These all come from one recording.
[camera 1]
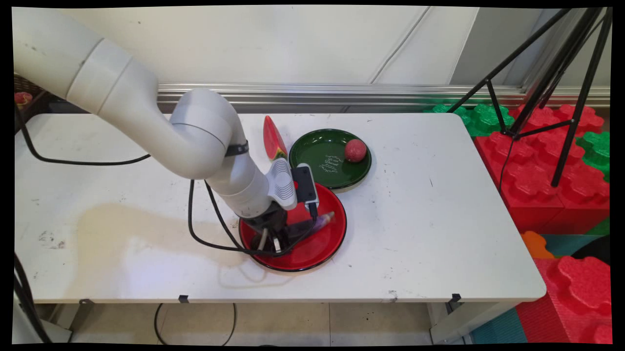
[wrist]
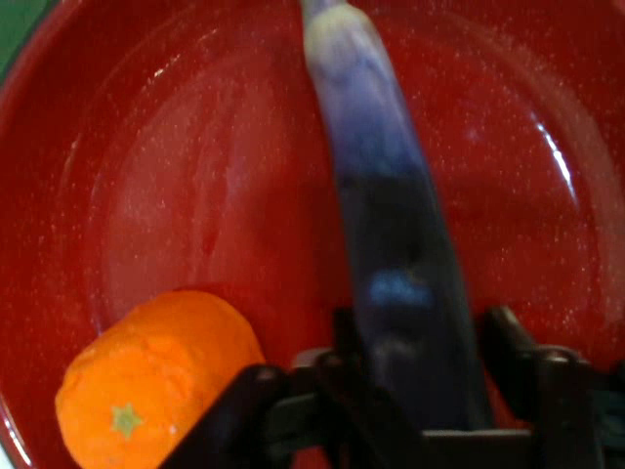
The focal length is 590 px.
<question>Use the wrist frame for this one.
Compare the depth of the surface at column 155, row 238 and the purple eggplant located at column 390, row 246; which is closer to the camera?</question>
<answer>Of the surface at column 155, row 238 and the purple eggplant located at column 390, row 246, the shallower in depth is the purple eggplant located at column 390, row 246.</answer>
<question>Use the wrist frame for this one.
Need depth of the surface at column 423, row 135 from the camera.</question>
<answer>The range from the camera to the surface at column 423, row 135 is 207 mm.</answer>
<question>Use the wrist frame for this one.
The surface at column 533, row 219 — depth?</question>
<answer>Seen from the camera, the surface at column 533, row 219 lies at a depth of 203 mm.</answer>
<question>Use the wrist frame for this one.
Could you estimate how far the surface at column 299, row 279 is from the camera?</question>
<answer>Seen from the camera, the surface at column 299, row 279 lies at a depth of 216 mm.</answer>
